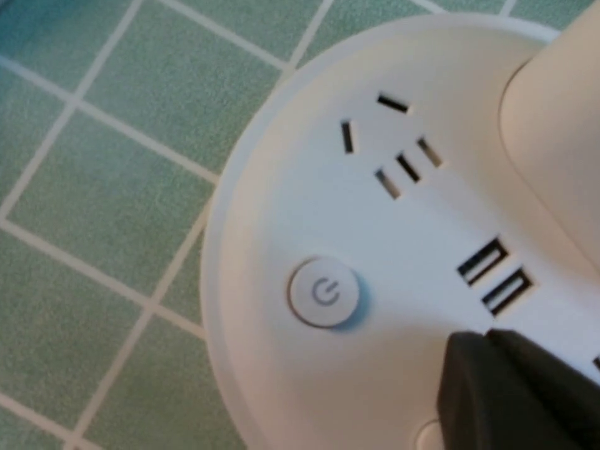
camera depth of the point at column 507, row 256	12.3 cm
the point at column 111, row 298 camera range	14.4 cm
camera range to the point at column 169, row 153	15.0 cm
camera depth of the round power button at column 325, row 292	11.6 cm
